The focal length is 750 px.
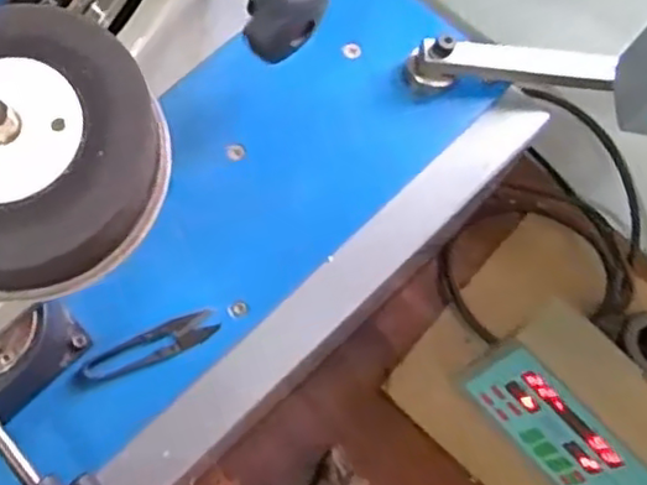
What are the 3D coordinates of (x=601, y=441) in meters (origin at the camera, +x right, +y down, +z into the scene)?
(0.213, 0.155, 0.649)

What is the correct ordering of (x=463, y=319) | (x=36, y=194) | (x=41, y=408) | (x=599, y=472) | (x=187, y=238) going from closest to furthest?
1. (x=36, y=194)
2. (x=41, y=408)
3. (x=187, y=238)
4. (x=599, y=472)
5. (x=463, y=319)

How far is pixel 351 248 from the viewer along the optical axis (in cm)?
55.4

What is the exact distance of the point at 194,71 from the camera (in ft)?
1.90

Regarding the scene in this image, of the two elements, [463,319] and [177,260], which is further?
[463,319]

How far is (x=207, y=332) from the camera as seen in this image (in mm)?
526

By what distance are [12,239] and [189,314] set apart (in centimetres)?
22.6

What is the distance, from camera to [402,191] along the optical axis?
22.51 inches

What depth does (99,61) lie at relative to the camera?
1.103ft

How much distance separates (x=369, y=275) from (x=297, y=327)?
6.3 cm

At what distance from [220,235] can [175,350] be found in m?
0.09

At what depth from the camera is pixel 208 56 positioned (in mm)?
578

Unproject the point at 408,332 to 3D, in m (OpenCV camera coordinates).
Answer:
(0.081, 0.089, 0.786)

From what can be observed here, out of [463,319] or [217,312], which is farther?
[463,319]

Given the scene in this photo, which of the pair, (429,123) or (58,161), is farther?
(429,123)

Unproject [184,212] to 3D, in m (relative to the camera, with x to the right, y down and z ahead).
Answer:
(-0.104, -0.023, 0.555)

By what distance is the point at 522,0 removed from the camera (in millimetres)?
772

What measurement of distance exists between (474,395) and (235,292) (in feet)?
1.04

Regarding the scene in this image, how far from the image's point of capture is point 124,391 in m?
0.51

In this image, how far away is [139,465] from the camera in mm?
498

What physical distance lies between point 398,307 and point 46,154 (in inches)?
20.67

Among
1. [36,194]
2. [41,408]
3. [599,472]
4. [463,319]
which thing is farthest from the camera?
[463,319]

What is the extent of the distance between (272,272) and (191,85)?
0.16 metres
